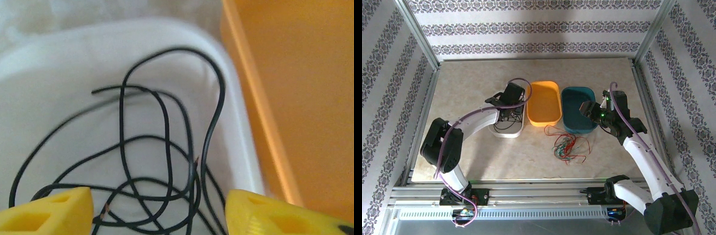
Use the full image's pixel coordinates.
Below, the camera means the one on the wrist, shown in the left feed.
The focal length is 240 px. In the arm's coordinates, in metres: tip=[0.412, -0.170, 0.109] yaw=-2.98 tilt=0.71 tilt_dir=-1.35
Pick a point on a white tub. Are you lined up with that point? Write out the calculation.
White tub: at (46, 58)
Going straight down, the gripper lands at: (164, 189)
Error right in the image ~ -0.077 m
Error up in the image ~ 0.086 m
Image right, in the arm's axes = (cos(yaw), sin(yaw)) = (cos(-2.98), sin(-2.98)) = (-0.987, -0.161)
Image up, in the arm's axes = (-sin(yaw), cos(yaw)) = (0.161, -0.987)
Move = error right * image right + error up * image up = -0.077 * (-0.987, -0.161) + 0.086 * (0.161, -0.987) = (0.090, -0.072) m
Goal = tip + move = (0.412, -0.170) + (0.090, -0.072) = (0.502, -0.242) m
Length of the move = sqrt(0.090**2 + (-0.072)**2) = 0.115 m
Lined up (within 0.02 m)? 0.115 >= 0.02, so no
